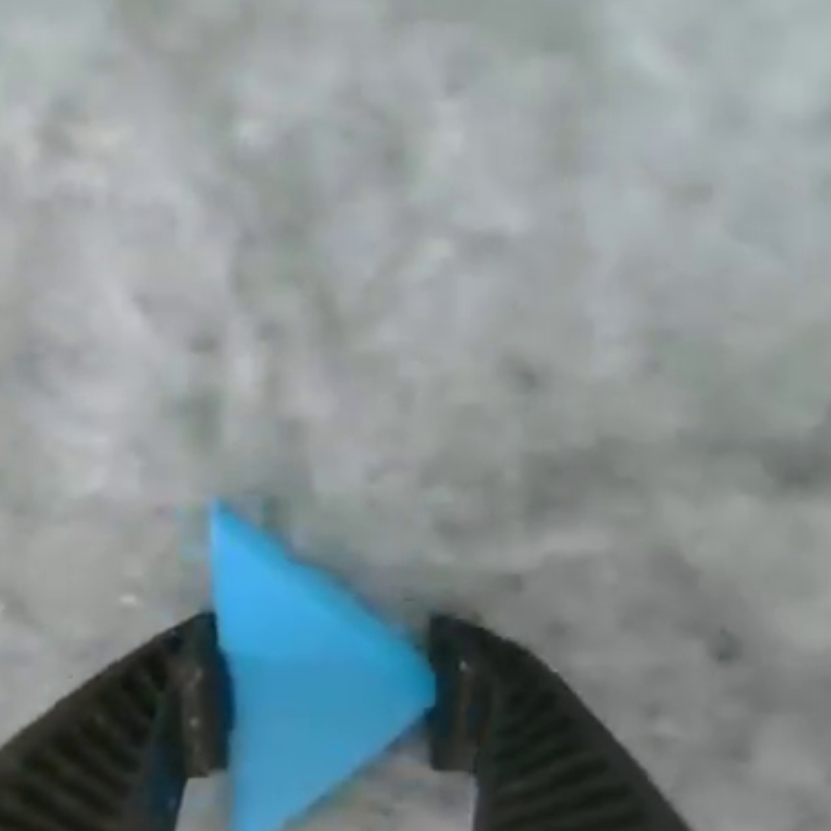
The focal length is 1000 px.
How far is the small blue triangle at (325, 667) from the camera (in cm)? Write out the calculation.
True size ~ 2.4 cm
Opposite edges: (230, 676), (426, 659)
Size in the image = sqrt((426 - 230)**2 + (676 - 659)**2) = 197 px
Depth = focal length * true size / size in the image = 1000 * 2.4 / 197 = 12.2 cm
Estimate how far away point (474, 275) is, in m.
0.104
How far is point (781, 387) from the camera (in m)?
0.108
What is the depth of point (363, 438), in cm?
11.4
